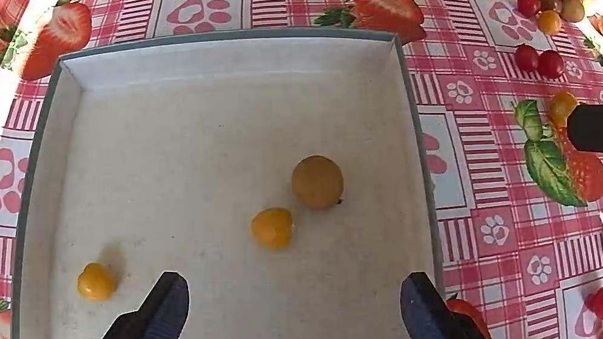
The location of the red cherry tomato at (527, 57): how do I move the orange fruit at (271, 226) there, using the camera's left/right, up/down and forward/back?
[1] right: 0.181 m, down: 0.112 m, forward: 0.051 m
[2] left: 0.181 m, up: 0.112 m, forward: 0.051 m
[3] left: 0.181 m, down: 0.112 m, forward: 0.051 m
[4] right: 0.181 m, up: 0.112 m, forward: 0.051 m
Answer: 4
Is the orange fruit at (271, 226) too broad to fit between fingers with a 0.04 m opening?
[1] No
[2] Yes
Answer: 1
